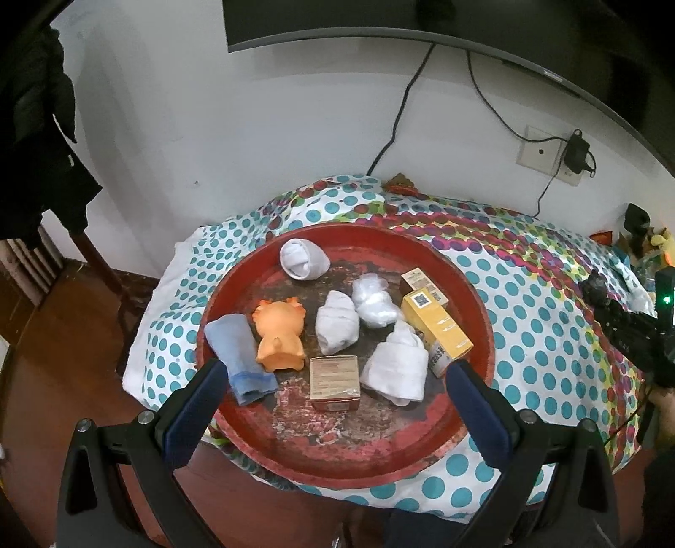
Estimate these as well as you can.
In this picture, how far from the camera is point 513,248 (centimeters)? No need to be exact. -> 39 centimeters
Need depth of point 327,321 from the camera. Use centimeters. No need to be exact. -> 27 centimeters
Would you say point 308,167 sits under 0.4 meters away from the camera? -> no
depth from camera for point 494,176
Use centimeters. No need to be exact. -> 42 centimeters
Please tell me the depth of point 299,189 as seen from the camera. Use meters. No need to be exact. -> 0.50 meters
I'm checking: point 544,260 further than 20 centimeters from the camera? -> yes
